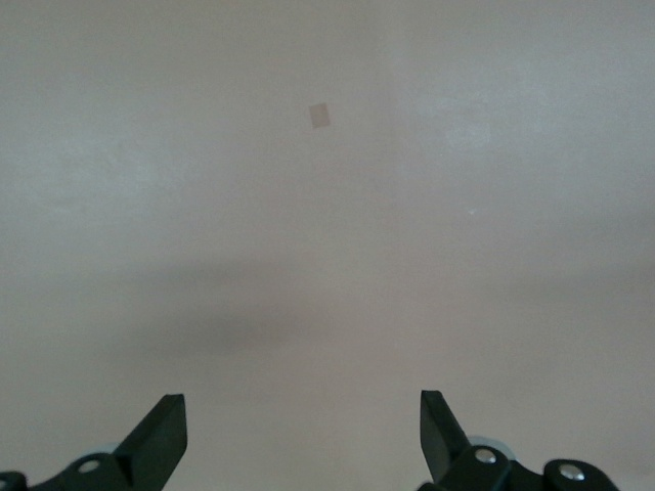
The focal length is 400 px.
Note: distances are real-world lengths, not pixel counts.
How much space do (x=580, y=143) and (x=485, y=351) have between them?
0.311m

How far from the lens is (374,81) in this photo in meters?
0.518

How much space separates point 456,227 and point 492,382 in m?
0.236

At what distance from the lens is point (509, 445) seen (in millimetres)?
595

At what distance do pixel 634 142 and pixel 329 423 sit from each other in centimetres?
57.7

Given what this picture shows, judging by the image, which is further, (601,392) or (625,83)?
(601,392)

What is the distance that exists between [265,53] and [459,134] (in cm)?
27.6

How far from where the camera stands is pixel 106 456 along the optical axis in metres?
0.106

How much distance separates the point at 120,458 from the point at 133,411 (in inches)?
22.91

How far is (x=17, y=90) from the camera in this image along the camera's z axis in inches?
21.11

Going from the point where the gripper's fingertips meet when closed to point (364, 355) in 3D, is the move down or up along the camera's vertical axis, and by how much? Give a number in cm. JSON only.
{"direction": "down", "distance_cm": 9.2}

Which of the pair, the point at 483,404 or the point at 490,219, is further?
the point at 483,404

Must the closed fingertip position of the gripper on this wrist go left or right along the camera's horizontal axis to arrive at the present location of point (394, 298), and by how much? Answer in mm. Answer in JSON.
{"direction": "right", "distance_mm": 101}

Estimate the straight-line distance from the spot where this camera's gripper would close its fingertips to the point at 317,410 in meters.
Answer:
0.469

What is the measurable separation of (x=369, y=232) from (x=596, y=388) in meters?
0.404

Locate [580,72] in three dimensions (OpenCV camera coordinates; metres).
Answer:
(0.322, -0.229, 0.506)

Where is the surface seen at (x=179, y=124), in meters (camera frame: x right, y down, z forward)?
(-0.205, -0.171, 0.536)

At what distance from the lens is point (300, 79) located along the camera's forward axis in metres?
0.521

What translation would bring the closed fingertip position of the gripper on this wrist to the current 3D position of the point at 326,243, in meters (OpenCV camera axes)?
(0.005, -0.071, 0.391)

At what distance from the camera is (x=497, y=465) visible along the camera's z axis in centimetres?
9.9

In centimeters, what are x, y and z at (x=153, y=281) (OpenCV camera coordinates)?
(-25.8, 4.6, 57.4)

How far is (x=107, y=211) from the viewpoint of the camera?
0.559 m

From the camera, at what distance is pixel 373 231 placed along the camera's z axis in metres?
0.550

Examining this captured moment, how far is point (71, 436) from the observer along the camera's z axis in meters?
0.617
